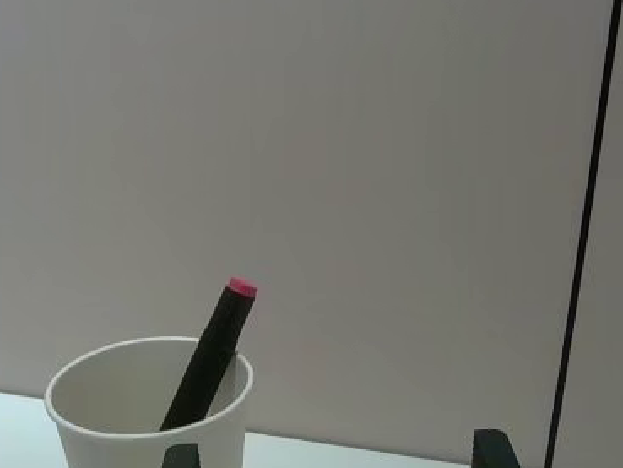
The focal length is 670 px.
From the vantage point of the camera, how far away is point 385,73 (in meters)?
0.346

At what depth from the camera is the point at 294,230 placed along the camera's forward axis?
0.391 metres

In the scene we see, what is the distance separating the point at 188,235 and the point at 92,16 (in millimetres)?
137

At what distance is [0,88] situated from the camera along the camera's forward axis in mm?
414

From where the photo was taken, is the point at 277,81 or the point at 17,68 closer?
the point at 277,81

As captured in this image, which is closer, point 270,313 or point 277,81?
point 277,81

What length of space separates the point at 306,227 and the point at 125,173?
0.117 meters

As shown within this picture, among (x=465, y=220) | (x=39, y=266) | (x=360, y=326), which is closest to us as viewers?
(x=465, y=220)

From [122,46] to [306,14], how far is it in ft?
0.363

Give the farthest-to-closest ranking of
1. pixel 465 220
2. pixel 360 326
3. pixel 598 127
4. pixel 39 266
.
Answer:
pixel 39 266 > pixel 360 326 > pixel 465 220 > pixel 598 127

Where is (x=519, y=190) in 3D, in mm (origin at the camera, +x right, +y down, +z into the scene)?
(109, -23, 347)

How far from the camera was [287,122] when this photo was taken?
14.58 inches

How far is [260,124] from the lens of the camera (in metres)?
0.375

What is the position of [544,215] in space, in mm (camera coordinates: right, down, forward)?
(122, -10, 348)

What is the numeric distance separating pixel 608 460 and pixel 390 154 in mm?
222

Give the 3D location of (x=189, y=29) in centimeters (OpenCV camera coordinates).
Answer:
(-6.6, -11.1, 36.8)

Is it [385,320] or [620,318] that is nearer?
[620,318]

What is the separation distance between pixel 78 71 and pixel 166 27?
0.211ft

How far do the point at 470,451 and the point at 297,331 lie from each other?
0.426 ft

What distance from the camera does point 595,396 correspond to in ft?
1.225

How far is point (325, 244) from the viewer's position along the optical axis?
38.9 cm

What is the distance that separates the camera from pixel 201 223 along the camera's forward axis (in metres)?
0.407

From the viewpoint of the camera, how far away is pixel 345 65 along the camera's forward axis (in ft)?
1.151
